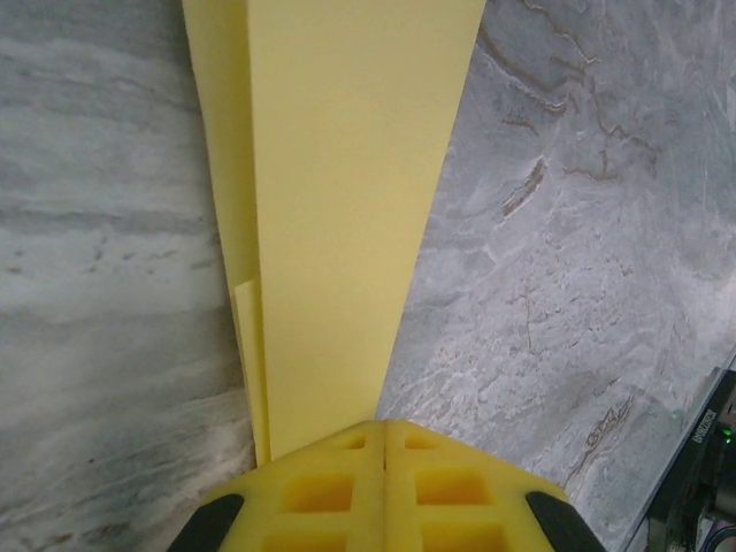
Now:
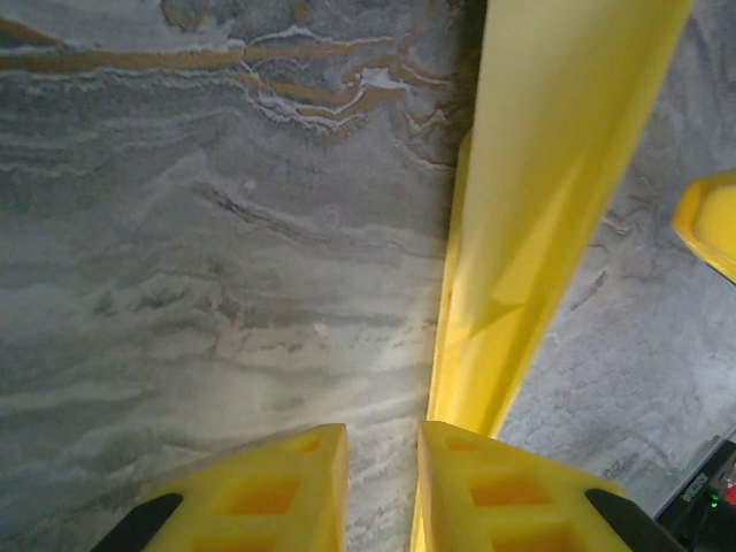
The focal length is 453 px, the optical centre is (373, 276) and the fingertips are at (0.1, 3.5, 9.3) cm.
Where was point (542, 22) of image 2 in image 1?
out of view
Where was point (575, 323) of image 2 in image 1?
[514, 233]
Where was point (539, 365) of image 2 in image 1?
[472, 293]
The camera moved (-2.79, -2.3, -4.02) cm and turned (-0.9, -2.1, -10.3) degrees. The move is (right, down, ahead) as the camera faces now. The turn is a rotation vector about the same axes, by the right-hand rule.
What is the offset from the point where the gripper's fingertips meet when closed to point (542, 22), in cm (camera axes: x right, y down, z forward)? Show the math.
Same point in image 1: out of view, so can't triangulate
Depth: about 10.2 cm
Right of the camera = (x - centre x) * depth / focal length = (542 - 373) * 10.2 / 453 = 3.8 cm
Down from the camera = (y - centre y) * depth / focal length = (22 - 276) * 10.2 / 453 = -5.7 cm
Offset = (right, down, depth) - fingertips = (3.8, -5.7, 10.2) - (0.1, 3.5, 9.3) = (3.7, -9.2, 0.9) cm
Is that point where the fingertips would close? no
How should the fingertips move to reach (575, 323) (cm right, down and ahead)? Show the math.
Same point in image 1: (514, 233)
Lens distortion: small
Corrected for the turn = (514, 233) rotated by (0.9, 2.1, 10.3) degrees = (539, 253)
Shift in y = 253 - 323 = -70 px
Pixels from centre = 253 - 276 = -23 px
Depth = (focal length * move down - pixels from centre * move ahead) / shift = (453 * (-2.3) - (-23) * (-4.02)) / (-70) = (-1041.9 - 92.46) / (-70) = -1134.36 / (-70) = 16.2 cm
Right of the camera = (x - centre x) * depth / focal length = (575 - 373) * 16.2 / 453 = 7.2 cm
Down from the camera = (y - centre y) * depth / focal length = (323 - 276) * 16.2 / 453 = 1.7 cm
Offset = (right, down, depth) - fingertips = (7.2, 1.7, 16.2) - (0.1, 3.5, 9.3) = (7.1, -1.8, 6.9) cm
Is that point where the fingertips would close? no
